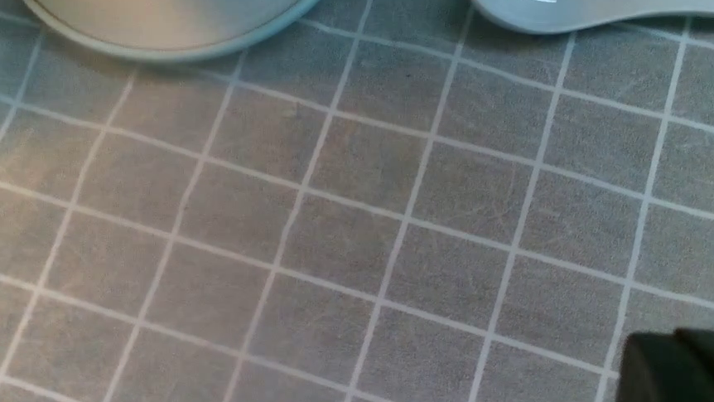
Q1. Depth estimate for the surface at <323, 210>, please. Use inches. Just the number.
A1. 13.1

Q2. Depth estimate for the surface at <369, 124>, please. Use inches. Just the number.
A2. 13.4

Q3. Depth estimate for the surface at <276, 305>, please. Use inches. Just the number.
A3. 12.7

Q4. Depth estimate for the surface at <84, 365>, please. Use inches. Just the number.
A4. 12.8

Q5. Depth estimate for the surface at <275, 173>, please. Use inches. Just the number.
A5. 13.3

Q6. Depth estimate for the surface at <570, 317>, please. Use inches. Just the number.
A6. 12.1

